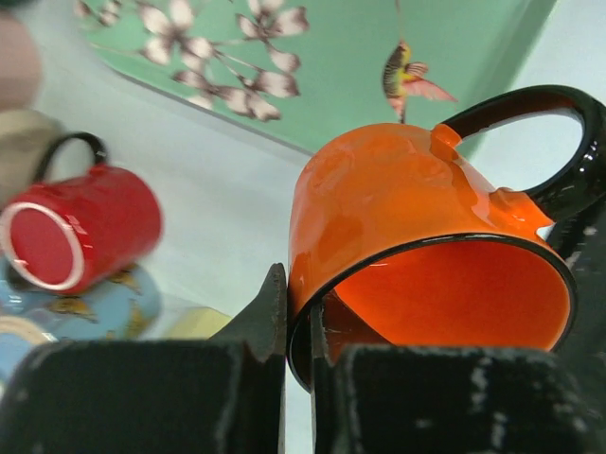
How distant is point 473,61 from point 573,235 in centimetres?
13.8

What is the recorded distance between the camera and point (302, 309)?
0.320 feet

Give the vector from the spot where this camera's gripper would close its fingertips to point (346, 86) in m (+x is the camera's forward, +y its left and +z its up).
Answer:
(0.107, -0.030, 0.117)

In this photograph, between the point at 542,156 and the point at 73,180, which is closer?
the point at 542,156

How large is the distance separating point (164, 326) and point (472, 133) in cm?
34.9

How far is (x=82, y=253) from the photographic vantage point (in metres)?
0.261

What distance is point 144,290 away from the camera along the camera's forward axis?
0.348 metres

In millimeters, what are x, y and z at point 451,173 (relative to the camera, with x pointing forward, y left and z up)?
(112, -44, 17)

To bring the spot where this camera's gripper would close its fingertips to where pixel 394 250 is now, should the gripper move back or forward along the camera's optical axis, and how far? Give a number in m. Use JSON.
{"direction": "back", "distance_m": 0.058}

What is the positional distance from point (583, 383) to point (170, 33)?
414 millimetres

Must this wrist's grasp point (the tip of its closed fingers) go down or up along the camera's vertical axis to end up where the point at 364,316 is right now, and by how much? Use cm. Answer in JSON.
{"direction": "down", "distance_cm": 1.9}

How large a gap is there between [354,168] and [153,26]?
24.0 cm

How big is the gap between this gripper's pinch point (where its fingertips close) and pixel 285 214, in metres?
0.158

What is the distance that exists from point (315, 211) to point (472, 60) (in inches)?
7.17

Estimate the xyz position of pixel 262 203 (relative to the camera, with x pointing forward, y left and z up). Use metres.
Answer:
(0.306, 0.036, 0.021)

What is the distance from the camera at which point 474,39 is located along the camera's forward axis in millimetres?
229

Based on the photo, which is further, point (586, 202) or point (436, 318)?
point (436, 318)

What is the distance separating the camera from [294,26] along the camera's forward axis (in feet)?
0.825

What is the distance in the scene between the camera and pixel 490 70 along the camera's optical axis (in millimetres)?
232

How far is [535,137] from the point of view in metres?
0.241

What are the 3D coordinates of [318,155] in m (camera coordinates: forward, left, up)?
(0.147, -0.005, 0.029)

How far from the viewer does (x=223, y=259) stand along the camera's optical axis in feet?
1.096

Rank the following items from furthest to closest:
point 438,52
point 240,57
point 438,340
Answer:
point 240,57
point 438,52
point 438,340

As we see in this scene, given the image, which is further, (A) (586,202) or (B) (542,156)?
(B) (542,156)

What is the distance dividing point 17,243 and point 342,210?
10.89 inches

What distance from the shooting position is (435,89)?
243 mm

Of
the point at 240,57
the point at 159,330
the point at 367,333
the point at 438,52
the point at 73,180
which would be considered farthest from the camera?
the point at 159,330
